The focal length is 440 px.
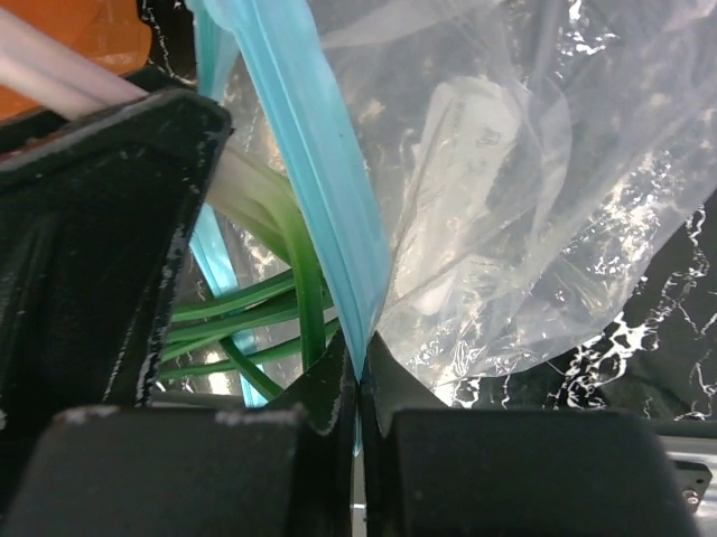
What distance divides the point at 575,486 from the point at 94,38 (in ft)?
1.059

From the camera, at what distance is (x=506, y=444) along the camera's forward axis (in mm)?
32

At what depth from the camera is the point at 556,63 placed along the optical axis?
0.289 m

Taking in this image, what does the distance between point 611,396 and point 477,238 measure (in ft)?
0.685

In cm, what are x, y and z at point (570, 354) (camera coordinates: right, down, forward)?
(18.7, 7.3, 39.3)

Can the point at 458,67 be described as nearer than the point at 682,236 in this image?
Yes

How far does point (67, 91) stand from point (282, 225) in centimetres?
5.3

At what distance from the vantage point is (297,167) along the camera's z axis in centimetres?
10.2

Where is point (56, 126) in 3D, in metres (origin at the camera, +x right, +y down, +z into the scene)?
(-0.056, -0.027, 0.079)

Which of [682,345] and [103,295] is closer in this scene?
[103,295]

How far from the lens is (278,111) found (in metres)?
0.096

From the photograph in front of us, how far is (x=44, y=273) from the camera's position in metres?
0.072

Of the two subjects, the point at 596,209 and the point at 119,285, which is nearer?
the point at 119,285

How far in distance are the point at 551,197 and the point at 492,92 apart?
0.297 ft

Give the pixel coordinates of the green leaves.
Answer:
[259,317]

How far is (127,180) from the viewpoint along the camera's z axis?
75 mm

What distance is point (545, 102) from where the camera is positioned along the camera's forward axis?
301 millimetres

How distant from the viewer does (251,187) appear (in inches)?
4.19
